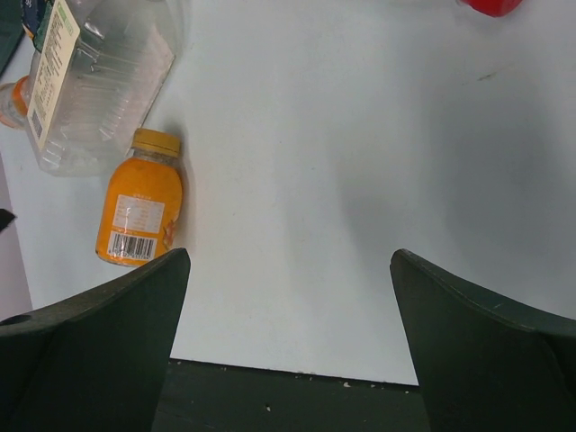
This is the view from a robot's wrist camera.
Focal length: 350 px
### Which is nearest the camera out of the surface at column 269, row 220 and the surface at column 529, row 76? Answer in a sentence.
The surface at column 529, row 76 is nearer.

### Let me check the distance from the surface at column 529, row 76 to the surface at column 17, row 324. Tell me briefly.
About 20.9 centimeters.

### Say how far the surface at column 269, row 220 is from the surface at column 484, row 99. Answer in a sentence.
My estimate is 16.2 centimeters.

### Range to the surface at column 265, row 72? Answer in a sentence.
The camera is 25.6 centimeters from the surface at column 265, row 72.

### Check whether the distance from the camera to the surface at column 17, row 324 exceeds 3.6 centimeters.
yes

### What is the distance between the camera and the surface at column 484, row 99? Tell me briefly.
About 17.3 centimeters from the camera.

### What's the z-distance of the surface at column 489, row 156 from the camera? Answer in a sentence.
It's roughly 17.5 centimeters from the lens.

